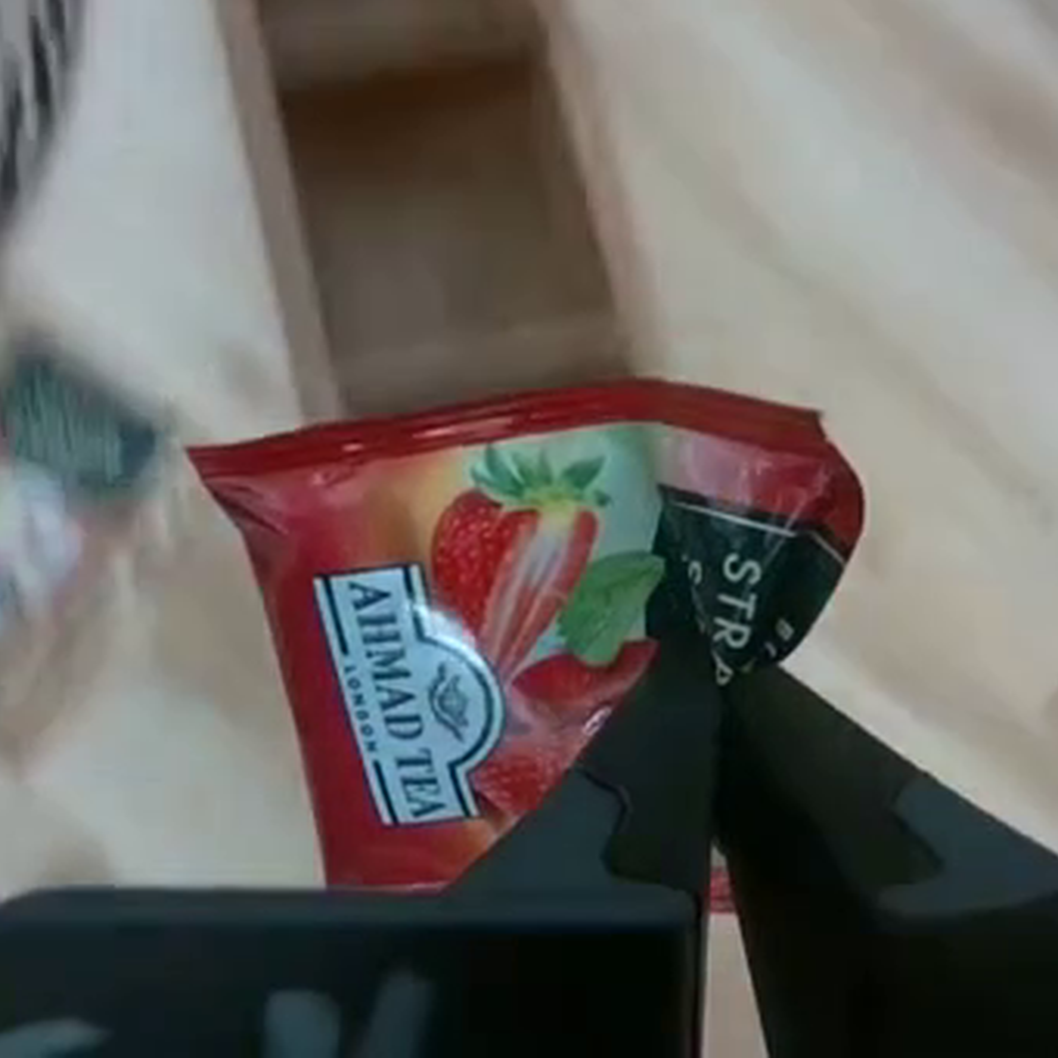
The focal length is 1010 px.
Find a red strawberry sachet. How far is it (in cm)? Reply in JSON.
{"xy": [504, 541], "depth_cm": 10.3}
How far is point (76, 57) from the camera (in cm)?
25.4
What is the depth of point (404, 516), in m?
0.10
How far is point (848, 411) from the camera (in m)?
0.28
